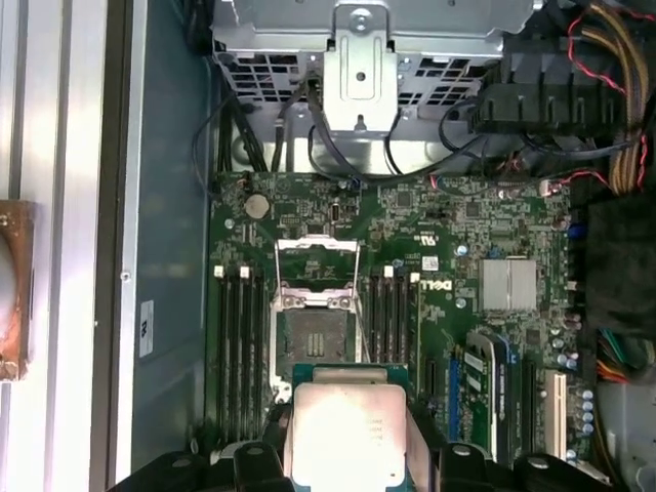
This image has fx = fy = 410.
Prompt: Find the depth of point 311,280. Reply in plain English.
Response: 34.0 cm from the camera.

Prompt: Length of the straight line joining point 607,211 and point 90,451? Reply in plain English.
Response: Around 35.7 cm.

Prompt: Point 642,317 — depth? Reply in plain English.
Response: Point 642,317 sits about 26.7 cm away.

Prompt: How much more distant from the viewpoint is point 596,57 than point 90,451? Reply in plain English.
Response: Just about 8.3 cm.

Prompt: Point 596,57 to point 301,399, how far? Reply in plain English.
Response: About 28.9 cm, straight-line.

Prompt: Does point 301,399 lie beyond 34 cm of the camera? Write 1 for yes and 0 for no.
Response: 0

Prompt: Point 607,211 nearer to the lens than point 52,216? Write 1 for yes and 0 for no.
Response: 1

